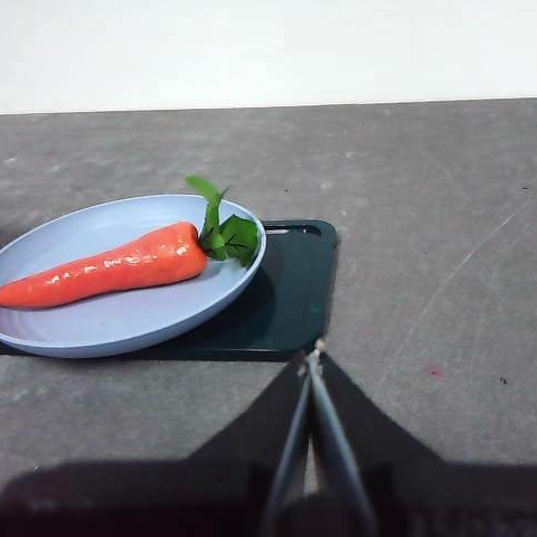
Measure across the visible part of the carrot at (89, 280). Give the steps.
True size ≈ 12.4 cm
Edge pixels: (14, 306), (198, 245)
Size in pixels = √((198 - 14)² + (306 - 245)²) = 194 px
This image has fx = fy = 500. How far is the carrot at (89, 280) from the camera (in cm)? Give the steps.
Depth = focal length · true size / size in pixels = 500 · 12.4 / 194 = 32.0 cm
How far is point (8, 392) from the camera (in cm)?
29.5
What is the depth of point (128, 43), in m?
0.714
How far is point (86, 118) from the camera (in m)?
0.759
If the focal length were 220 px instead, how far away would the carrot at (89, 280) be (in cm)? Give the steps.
Depth = focal length · true size / size in pixels = 220 · 12.4 / 194 = 14.1 cm
